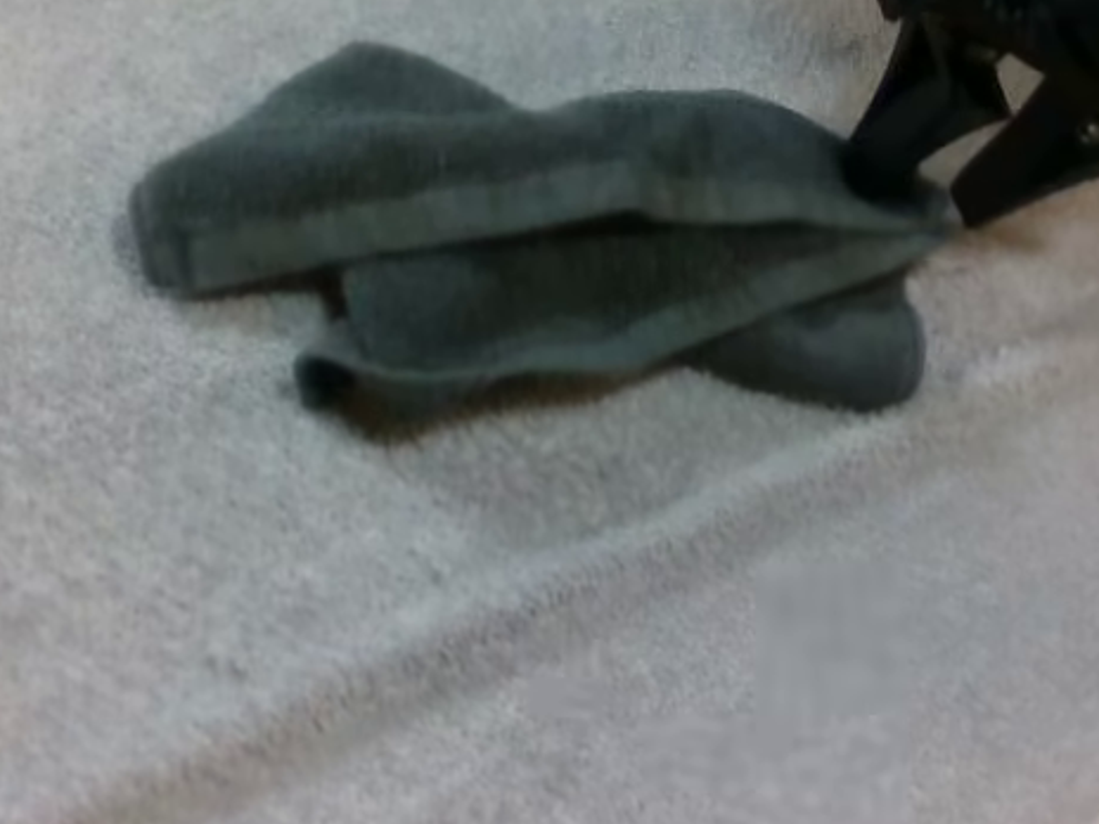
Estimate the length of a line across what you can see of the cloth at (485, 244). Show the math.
Physical span ≈ 27.3 cm
Endpoints: (134, 197), (906, 301)
Span in the image = sqrt((906 - 134)^2 + (301 - 197)^2) = 779 px
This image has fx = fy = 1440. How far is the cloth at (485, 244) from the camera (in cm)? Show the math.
Depth = focal length * physical span / span in the image = 1440 * 27.3 / 779 = 50.5 cm
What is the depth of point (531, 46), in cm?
56.0
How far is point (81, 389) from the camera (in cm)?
41.5
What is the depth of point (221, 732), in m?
0.381
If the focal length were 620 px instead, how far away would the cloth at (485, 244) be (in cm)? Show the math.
Depth = focal length * physical span / span in the image = 620 * 27.3 / 779 = 21.7 cm
